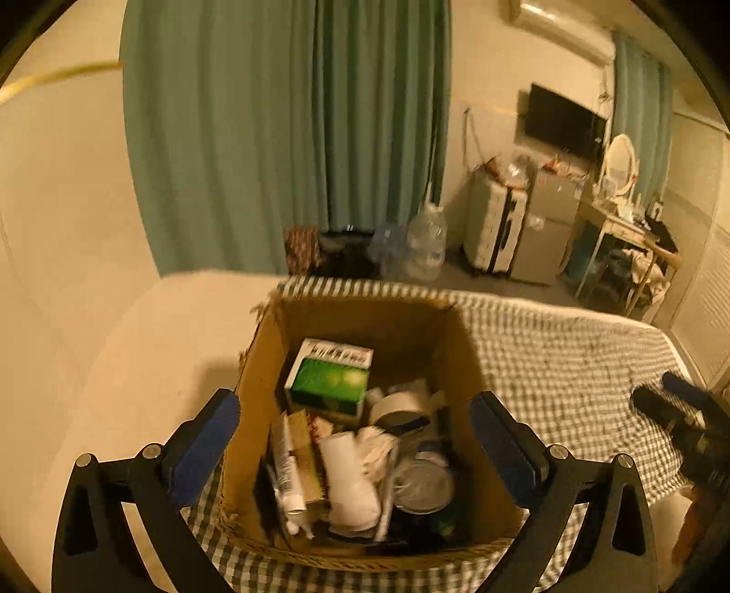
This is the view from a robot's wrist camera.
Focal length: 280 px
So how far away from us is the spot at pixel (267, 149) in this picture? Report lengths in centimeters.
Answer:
104.1 cm
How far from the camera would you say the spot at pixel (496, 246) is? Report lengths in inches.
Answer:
63.1 in
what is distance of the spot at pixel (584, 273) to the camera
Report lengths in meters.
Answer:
1.563 m
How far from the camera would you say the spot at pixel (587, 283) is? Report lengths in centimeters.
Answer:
155.4 cm
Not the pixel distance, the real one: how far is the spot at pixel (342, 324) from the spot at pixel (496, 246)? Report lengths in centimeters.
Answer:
162.8 cm
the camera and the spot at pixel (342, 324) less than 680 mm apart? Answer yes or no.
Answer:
yes
